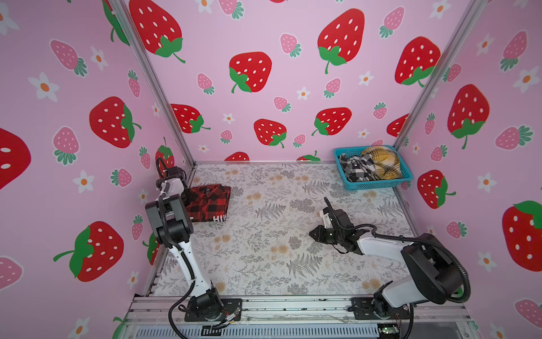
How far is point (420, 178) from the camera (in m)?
0.99
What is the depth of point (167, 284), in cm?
81.6
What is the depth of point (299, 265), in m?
0.86
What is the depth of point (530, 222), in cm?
55.6
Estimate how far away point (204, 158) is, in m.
1.24
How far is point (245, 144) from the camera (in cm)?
117.9
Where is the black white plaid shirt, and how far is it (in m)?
(356, 168), 1.064 m
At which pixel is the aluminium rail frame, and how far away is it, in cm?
(146, 317), 74.1 cm
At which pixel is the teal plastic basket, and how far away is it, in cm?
(366, 167), 109.0 cm
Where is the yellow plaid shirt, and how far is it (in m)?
(386, 164), 1.086 m
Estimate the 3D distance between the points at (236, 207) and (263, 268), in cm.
33.4
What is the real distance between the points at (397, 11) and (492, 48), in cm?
32.8
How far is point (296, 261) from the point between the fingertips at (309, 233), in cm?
12.9
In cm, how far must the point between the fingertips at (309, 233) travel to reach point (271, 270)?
22.2
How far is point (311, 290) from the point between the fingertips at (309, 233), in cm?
22.4
